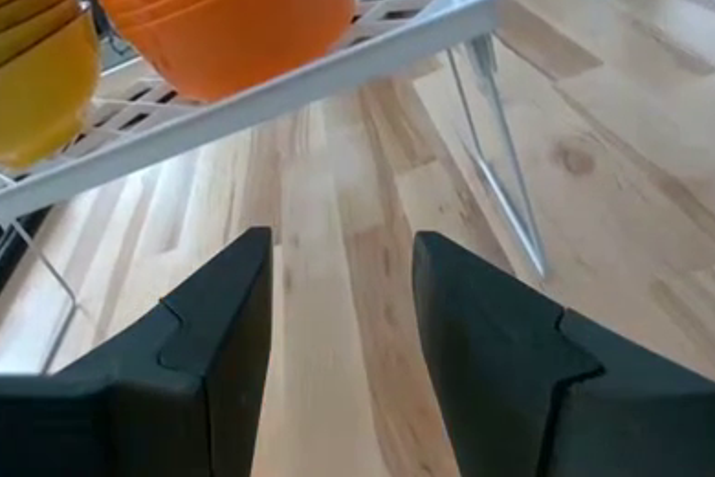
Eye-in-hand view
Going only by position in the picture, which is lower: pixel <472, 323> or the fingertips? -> pixel <472, 323>
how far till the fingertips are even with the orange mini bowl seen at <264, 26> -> 151 millimeters
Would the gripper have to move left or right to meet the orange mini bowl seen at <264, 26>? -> left
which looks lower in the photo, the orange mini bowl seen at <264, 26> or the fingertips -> the fingertips
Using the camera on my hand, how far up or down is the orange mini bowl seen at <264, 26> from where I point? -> up 23 millimeters
